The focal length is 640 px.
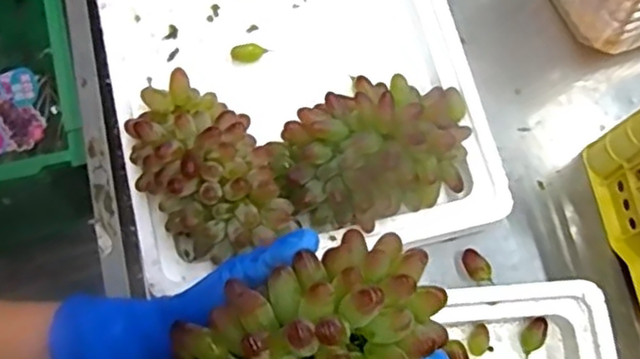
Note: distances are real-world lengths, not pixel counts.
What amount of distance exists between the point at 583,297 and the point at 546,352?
0.06m

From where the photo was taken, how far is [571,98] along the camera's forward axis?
598mm

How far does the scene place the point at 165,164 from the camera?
46.6cm

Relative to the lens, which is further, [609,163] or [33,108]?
[33,108]

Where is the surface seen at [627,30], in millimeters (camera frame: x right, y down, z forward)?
(267, -129, 555)

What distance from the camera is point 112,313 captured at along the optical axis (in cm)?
35.4

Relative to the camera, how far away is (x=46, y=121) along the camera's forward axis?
2.217ft

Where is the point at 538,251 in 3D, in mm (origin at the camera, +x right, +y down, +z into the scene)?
(191, 63, 562)

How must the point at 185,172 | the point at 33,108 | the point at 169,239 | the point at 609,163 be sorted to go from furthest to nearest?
the point at 33,108 → the point at 609,163 → the point at 169,239 → the point at 185,172

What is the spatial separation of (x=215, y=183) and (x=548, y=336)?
0.970ft

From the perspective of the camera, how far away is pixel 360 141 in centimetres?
47.6

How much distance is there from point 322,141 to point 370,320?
220 mm

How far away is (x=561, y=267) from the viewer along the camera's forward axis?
0.56 metres

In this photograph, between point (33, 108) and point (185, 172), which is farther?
point (33, 108)

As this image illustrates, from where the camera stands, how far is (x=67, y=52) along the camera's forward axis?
571 millimetres

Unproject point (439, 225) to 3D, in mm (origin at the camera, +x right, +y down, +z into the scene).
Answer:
(96, 36, 513)

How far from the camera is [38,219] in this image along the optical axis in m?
0.71

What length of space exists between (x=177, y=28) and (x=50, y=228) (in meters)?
0.29

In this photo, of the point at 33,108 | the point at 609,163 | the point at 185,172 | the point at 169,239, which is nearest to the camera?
the point at 185,172

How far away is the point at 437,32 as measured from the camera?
0.57 metres

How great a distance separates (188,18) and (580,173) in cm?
38.2

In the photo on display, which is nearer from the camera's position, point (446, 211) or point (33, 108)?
point (446, 211)

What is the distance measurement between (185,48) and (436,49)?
0.739ft
